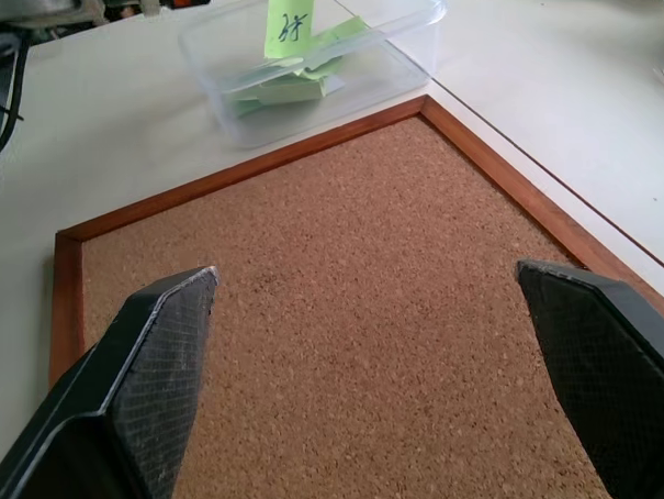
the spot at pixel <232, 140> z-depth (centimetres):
35.3
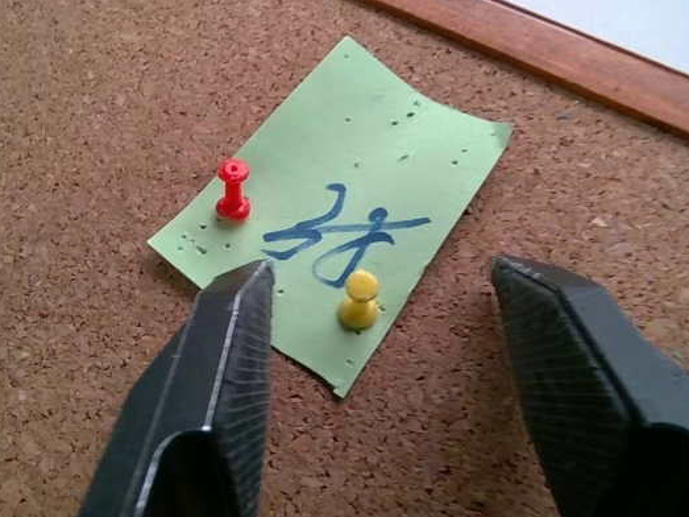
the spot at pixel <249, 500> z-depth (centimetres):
7.8
